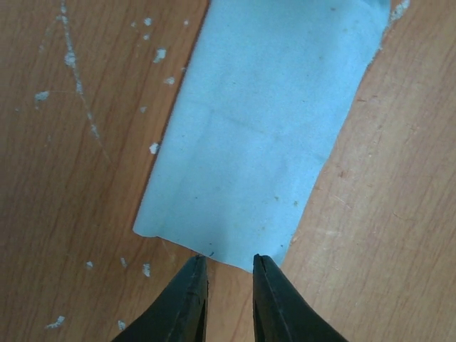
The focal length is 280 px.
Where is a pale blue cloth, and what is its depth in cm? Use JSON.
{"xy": [276, 69], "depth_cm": 12.1}
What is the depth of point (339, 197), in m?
0.126
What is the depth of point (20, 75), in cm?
12.3
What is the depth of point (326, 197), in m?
0.126
